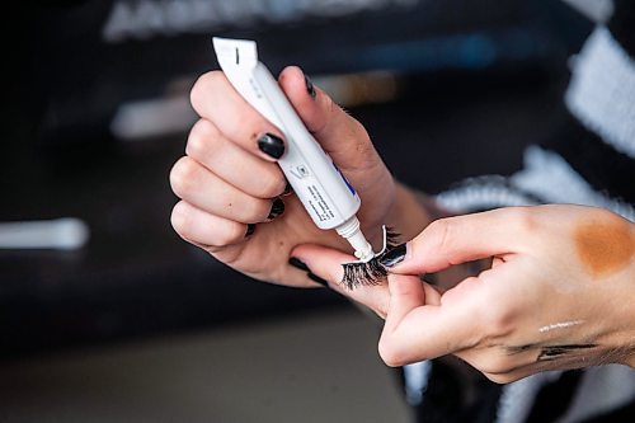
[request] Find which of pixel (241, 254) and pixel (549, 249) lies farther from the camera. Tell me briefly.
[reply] Pixel (241, 254) is the more distant one.
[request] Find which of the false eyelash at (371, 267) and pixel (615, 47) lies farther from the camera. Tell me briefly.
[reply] Pixel (615, 47) is the more distant one.
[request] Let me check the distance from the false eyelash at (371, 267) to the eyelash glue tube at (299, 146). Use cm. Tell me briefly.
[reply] Looks like 7.0cm.
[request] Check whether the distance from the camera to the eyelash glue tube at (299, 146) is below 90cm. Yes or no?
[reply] yes
